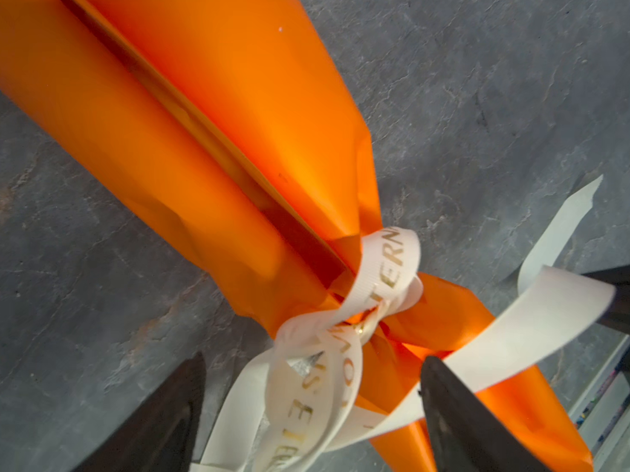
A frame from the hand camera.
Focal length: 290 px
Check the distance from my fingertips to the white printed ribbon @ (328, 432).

0.029m

